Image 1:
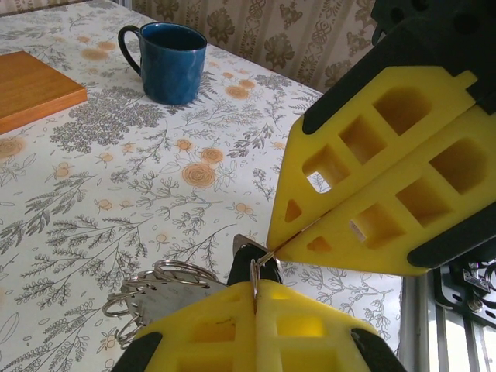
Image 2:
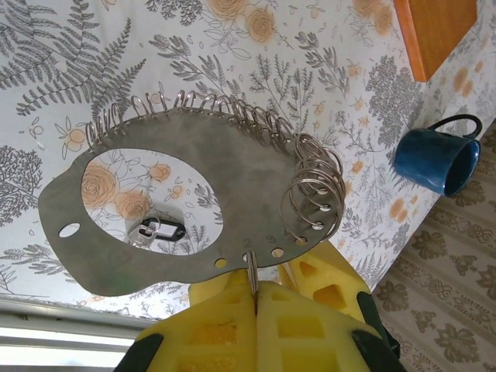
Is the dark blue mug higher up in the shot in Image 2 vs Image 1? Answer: no
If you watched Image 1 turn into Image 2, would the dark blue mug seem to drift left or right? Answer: right
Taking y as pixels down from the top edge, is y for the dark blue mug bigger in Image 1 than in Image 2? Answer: no
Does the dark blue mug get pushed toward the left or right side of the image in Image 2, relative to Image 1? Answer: right
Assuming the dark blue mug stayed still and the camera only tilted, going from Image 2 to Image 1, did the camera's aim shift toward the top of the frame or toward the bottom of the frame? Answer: toward the bottom of the frame
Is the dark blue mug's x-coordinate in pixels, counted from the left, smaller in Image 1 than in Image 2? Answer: yes
